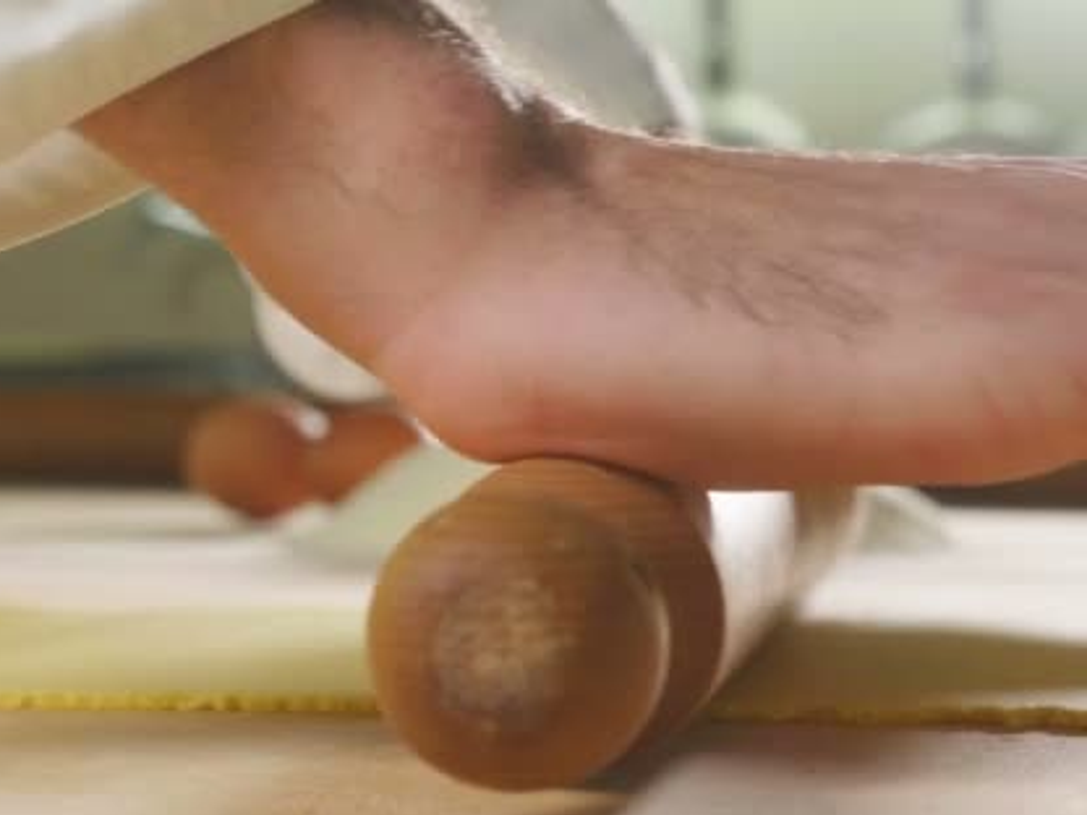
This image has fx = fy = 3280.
How far should the jaws open to grab the wooden rolling pin seen at column 578, row 612? (Unit: cm) Digits only.
Answer:
5.1
